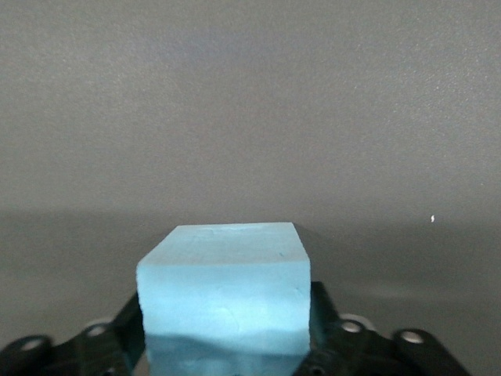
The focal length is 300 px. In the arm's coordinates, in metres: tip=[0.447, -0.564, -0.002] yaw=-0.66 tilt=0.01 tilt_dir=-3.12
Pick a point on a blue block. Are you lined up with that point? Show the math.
Blue block: at (223, 294)
Spot straight below the gripper: (233, 306)
Gap right in the image ≈ 0.000 m
Gap up in the image ≈ 0.028 m
Image right, in the arm's axes = (cos(yaw), sin(yaw)) = (cos(-0.66), sin(-0.66)) = (0.790, -0.613)
Image up, in the arm's axes = (-sin(yaw), cos(yaw)) = (0.613, 0.790)
Move = gap right × image right + gap up × image up = 0.000 × (0.790, -0.613) + 0.028 × (0.613, 0.790) = (0.017, 0.022) m
New position = tip + move = (0.447, -0.564) + (0.017, 0.022) = (0.464, -0.542) m
Length of the move = √(0.017² + 0.022²) = 0.028 m
Lined up (within 0.02 m)? 0.028 ≥ 0.02, so no
